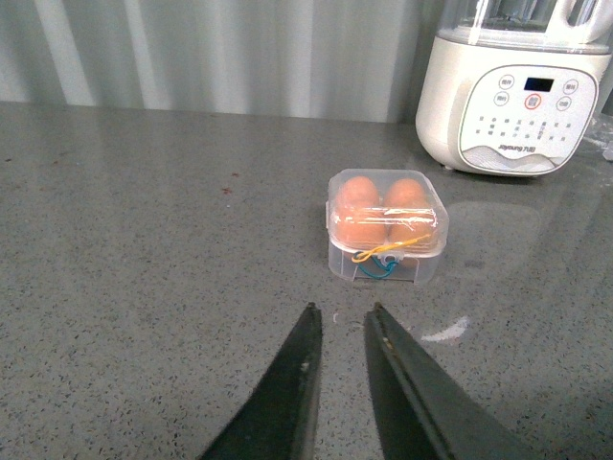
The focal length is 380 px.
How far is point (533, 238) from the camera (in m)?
0.41
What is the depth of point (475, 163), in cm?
50.3
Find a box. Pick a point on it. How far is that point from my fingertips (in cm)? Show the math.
Where the fingertips would meet: pixel (339, 316), depth: about 10.2 cm
Box: pixel (386, 215), depth: about 31.3 cm
Forward = object depth - fingertip depth = 31.3 - 10.2 = 21.1 cm
Right of the fingertips: about 5.7 cm
Down from the fingertips: about -3.8 cm
Straight-line distance = sqrt(forward^2 + right^2 + down^2) = sqrt(21.1^2 + 5.7^2 + (-3.8)^2) = 22.2 cm
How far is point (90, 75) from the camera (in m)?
0.73
